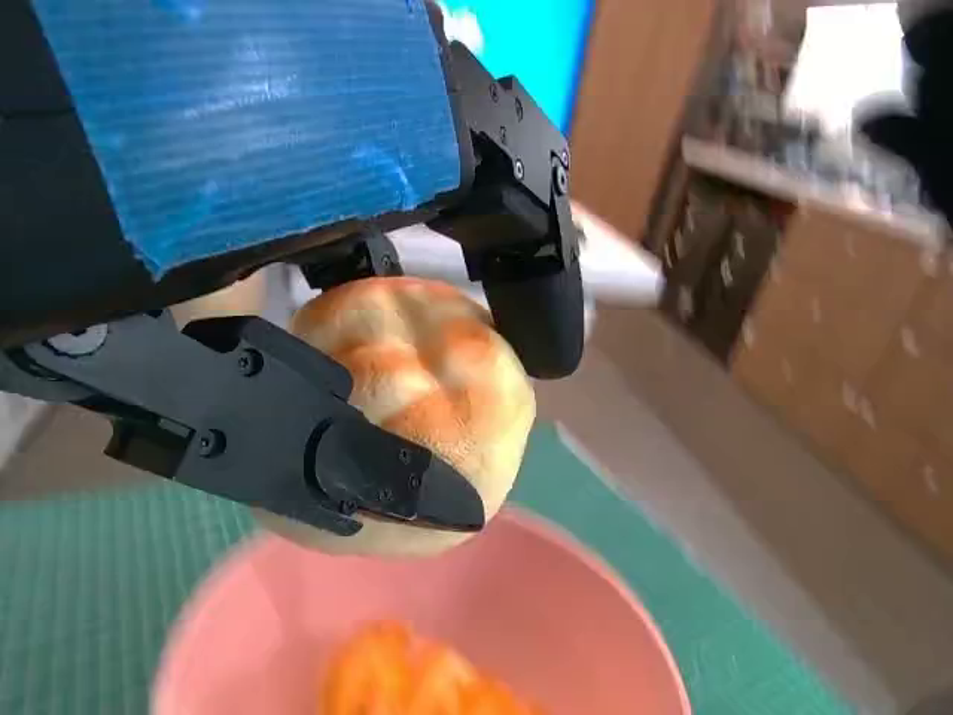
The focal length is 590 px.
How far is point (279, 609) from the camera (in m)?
0.26
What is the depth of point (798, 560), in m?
1.66
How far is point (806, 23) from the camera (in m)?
2.64
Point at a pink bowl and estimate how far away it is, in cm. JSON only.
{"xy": [582, 635], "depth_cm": 28.5}
